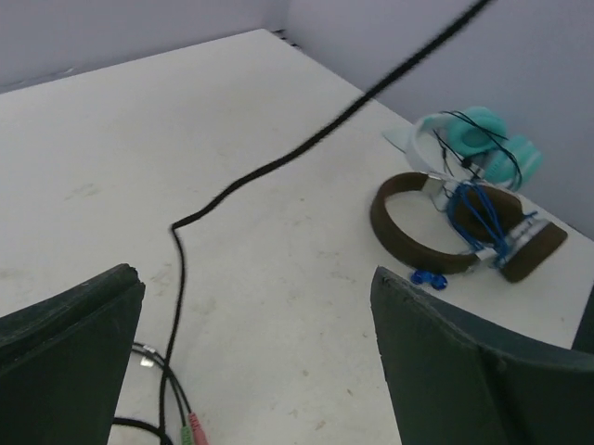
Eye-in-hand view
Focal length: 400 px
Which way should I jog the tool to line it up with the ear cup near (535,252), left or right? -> Right.
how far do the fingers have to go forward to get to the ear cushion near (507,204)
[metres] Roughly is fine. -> 0.25 m.
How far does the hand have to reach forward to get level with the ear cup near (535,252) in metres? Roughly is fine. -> 0.19 m.
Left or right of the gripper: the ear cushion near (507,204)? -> Right.
